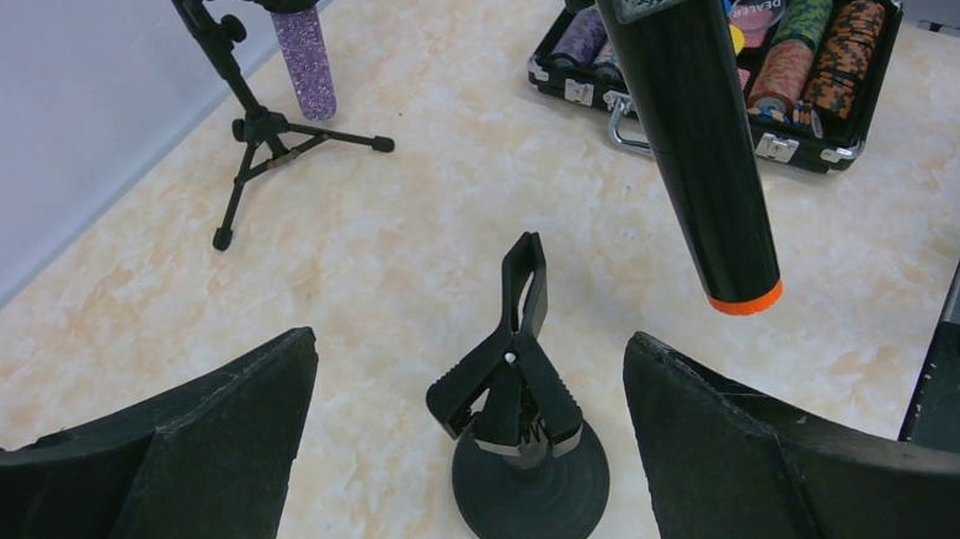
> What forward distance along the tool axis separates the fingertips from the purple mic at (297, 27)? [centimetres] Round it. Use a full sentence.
To be level with the purple mic at (297, 27), the gripper must still advance 37 cm.
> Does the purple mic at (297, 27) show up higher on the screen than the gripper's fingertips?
Yes.
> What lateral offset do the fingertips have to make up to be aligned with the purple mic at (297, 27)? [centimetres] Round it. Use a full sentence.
In the left-right direction, the purple mic at (297, 27) is displaced from the claw by 14 cm to the left.
